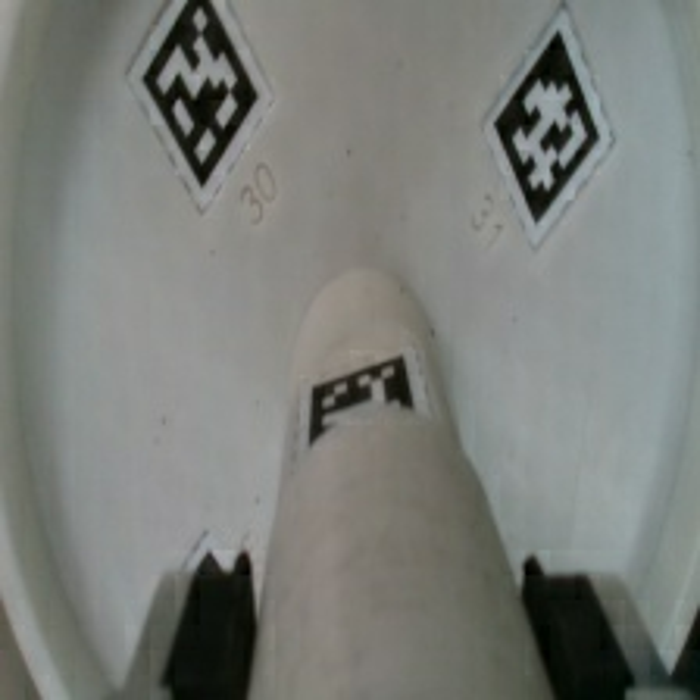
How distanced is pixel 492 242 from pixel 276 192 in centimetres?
5.8

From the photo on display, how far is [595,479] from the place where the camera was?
5.82 inches

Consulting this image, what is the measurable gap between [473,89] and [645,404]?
2.89 inches

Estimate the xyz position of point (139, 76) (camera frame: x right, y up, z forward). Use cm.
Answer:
(-5.3, 3.7, 12.3)

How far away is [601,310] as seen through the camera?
0.139m

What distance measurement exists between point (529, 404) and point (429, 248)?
40 millimetres

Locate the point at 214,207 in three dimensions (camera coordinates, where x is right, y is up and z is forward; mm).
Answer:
(-37, 20, 129)

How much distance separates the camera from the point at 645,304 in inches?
5.46

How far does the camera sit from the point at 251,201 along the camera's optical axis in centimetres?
13.0

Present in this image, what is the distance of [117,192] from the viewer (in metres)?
0.128

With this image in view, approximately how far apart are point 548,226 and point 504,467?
0.135 ft

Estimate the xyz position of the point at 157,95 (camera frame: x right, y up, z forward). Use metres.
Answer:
(-0.049, 0.035, 0.124)

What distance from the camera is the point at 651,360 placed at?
0.142 m

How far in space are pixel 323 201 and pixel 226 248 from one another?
2.7 centimetres

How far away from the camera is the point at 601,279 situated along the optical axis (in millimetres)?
137

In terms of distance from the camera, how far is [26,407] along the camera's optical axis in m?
0.135

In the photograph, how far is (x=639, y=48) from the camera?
0.126 meters
